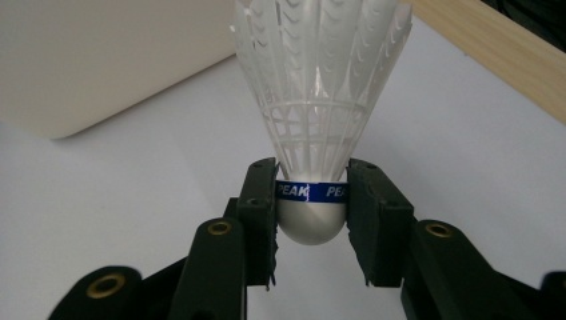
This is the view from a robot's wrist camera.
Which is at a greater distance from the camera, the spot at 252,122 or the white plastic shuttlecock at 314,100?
spot at 252,122

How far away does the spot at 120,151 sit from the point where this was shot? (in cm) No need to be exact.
25

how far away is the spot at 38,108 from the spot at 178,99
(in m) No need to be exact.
0.10

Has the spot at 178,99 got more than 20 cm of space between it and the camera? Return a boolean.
true

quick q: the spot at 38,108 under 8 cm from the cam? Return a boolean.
false

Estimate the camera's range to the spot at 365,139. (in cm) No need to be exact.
24

